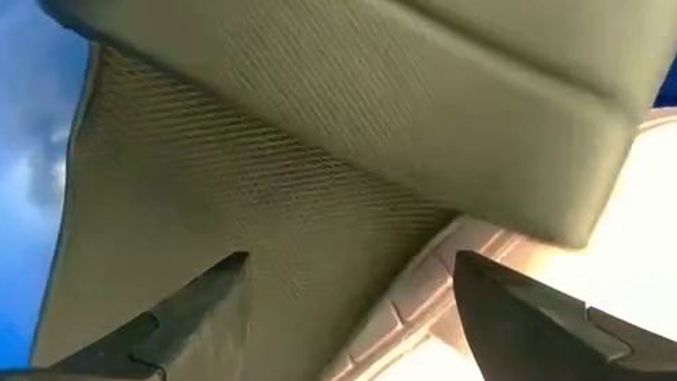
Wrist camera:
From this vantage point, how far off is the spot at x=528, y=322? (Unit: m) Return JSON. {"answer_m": 0.078}
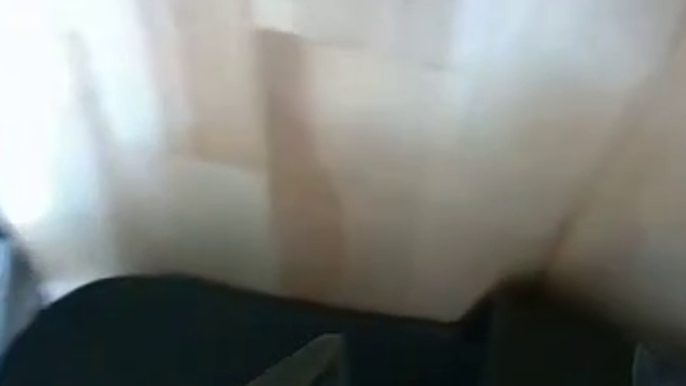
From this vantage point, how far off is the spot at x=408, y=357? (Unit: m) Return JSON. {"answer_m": 0.201}
